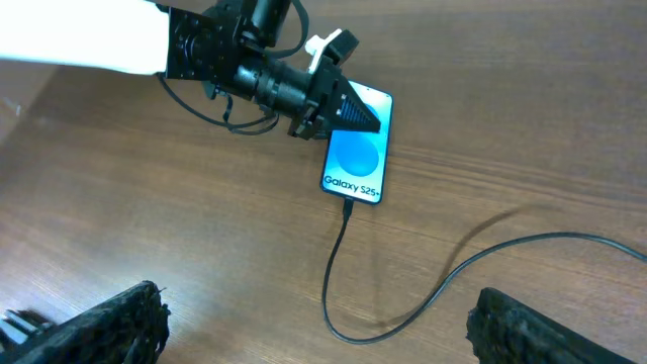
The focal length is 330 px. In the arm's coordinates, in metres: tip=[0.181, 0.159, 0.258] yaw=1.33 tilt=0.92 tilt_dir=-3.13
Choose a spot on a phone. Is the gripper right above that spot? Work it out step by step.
Phone: at (358, 148)
Spot straight below the gripper: (405, 330)
Error right in the image ≈ -0.036 m
Error up in the image ≈ 0.209 m
Image right, in the arm's axes = (cos(yaw), sin(yaw)) = (cos(1.33), sin(1.33)) = (0.238, 0.971)
Image up, in the arm's axes = (-sin(yaw), cos(yaw)) = (-0.971, 0.238)
Move = error right × image right + error up × image up = -0.036 × (0.238, 0.971) + 0.209 × (-0.971, 0.238) = (-0.212, 0.015) m
Goal = tip + move = (0.181, 0.159) + (-0.212, 0.015) = (-0.031, 0.174) m
Distance to move = √((-0.212)² + 0.015²) = 0.213 m
Lined up (within 0.02 m)? 0.213 ≥ 0.02, so no
